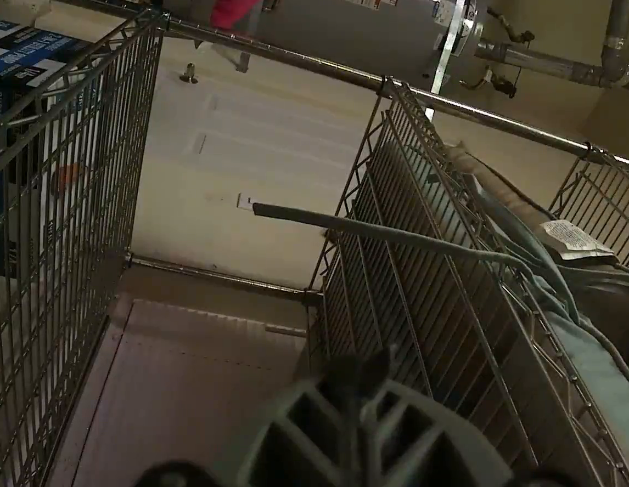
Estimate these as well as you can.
Operator: The point at (x=609, y=28) is how far from the camera in feet? Leave out the unit.
Robot: 7.2
Operator: Range to the point at (x=533, y=196) in feet? Leave out the unit.
Robot: 6.7
Operator: Tell me how far into the scene the point at (x=196, y=79) sits, measured from the camera. I need it in feet. Leave out the unit.
Robot: 6.6
Operator: Let me know the depth of the point at (x=83, y=345). I need it in feet. Leave out the unit.
Robot: 2.8
